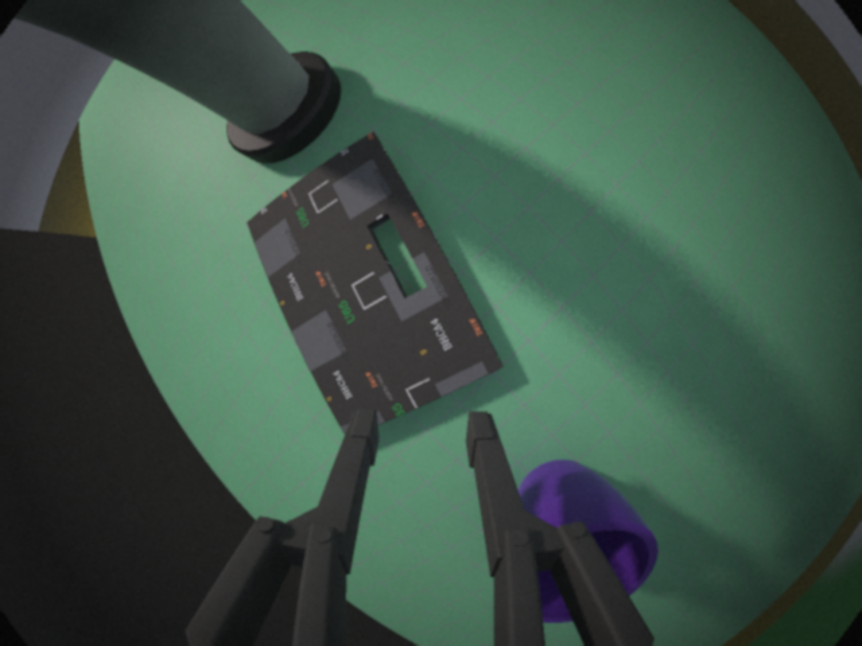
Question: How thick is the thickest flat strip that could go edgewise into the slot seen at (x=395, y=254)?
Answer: 1.4 centimeters

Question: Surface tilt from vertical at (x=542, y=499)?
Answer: 6°

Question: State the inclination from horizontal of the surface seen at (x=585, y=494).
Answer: 86°

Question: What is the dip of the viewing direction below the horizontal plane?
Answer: 80°

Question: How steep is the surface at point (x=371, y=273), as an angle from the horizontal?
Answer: 0°

